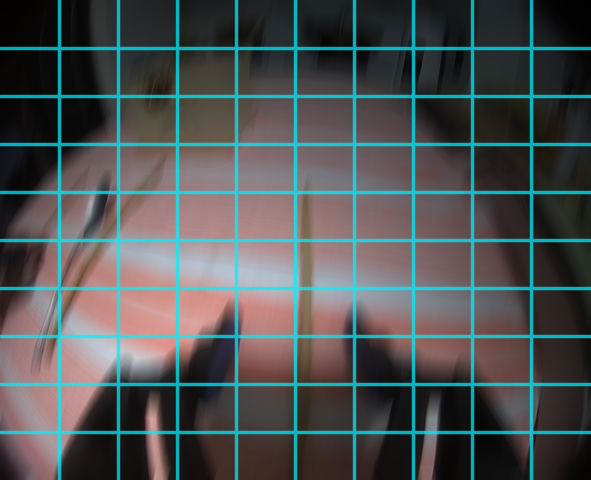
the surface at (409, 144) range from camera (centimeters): 24.9
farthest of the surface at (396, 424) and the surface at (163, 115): surface at (163, 115)
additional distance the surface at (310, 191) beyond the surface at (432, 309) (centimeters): 7.0
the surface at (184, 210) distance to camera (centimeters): 17.8
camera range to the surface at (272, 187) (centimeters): 19.3
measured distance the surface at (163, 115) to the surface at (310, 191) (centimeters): 20.2
